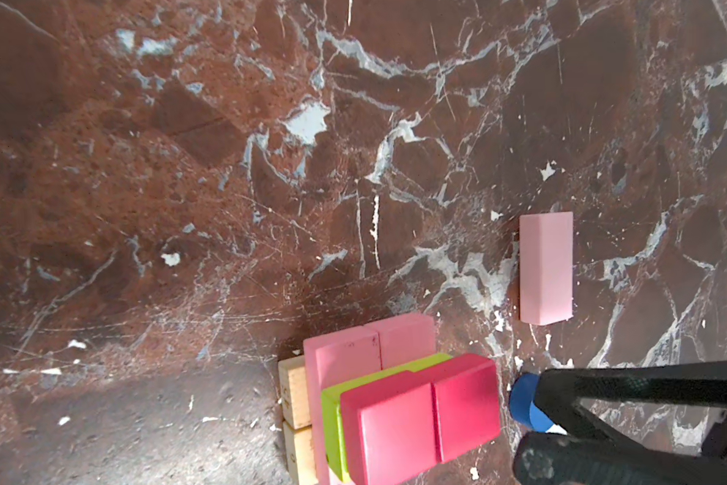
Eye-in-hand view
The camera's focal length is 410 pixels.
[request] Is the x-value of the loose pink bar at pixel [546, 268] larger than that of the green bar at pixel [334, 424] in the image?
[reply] Yes.
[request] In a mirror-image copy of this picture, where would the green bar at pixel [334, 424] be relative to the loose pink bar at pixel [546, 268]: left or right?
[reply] Right.
